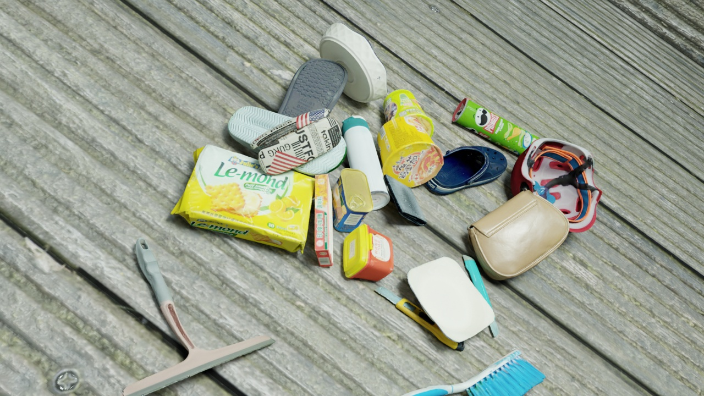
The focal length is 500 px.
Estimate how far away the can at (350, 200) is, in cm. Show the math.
Opposite edges: (348, 168), (350, 232)
Physical size ≈ 12.8 cm
Size in pixels = sqrt((350 - 348)^2 + (232 - 168)^2) = 64 px
Depth = focal length * physical size / size in pixels = 500 * 12.8 / 64 = 100.0 cm
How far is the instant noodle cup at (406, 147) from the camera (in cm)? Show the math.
Opposite edges: (410, 116), (410, 187)
Physical size ≈ 15.8 cm
Size in pixels = 187 - 116 = 71 px
Depth = focal length * physical size / size in pixels = 500 * 15.8 / 71 = 111.3 cm
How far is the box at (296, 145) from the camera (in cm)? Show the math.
Opposite edges: (258, 160), (338, 123)
Physical size ≈ 16.3 cm
Size in pixels = sqrt((338 - 258)^2 + (160 - 123)^2) = 88 px
Depth = focal length * physical size / size in pixels = 500 * 16.3 / 88 = 92.6 cm
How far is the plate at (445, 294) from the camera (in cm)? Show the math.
Opposite edges: (424, 263), (476, 334)
Physical size ≈ 17.0 cm
Size in pixels = sqrt((476 - 424)^2 + (334 - 263)^2) = 88 px
Depth = focal length * physical size / size in pixels = 500 * 17.0 / 88 = 96.6 cm
